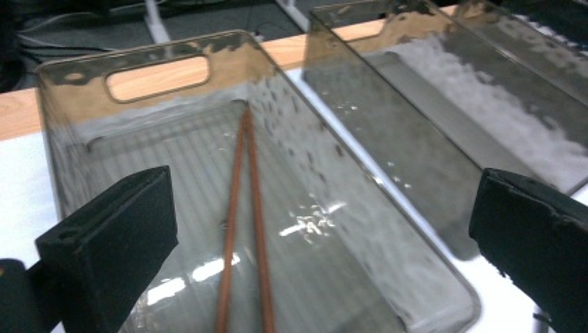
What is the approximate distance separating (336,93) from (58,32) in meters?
1.676

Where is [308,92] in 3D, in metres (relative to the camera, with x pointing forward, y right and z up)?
(0.339, 0.016, 0.084)

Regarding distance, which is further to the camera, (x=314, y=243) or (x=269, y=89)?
(x=269, y=89)

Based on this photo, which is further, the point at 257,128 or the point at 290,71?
the point at 290,71

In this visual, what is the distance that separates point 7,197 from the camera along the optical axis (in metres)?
0.221

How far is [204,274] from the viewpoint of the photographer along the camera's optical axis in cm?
20.5

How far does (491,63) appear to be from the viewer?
30.5 centimetres

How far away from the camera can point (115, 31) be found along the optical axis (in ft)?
4.778

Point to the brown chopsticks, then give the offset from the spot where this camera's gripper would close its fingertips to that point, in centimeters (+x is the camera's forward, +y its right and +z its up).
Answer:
(260,222), offset (10.9, -3.5, -3.4)

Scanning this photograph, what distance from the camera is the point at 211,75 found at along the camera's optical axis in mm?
278

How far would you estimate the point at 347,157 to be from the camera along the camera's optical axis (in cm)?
19.1

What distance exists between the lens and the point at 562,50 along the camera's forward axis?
0.321 meters

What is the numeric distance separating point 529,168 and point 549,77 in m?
0.119

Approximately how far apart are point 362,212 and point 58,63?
228mm

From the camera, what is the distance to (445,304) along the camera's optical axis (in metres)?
0.158

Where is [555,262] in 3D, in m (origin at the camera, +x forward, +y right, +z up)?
(0.064, 0.056, -0.020)

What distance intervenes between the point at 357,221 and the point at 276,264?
0.065m

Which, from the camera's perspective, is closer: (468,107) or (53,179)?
(53,179)
